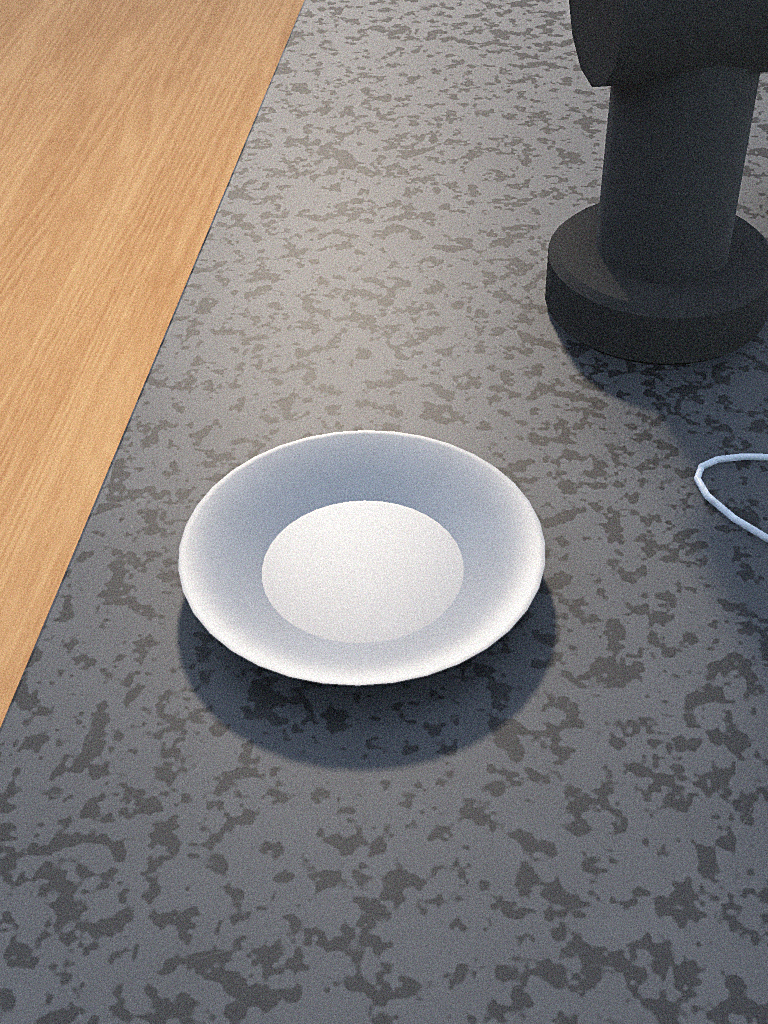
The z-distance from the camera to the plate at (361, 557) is 23 inches.
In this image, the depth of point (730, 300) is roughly 26 inches.
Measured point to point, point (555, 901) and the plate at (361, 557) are 7 inches apart.
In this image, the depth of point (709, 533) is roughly 23 inches.
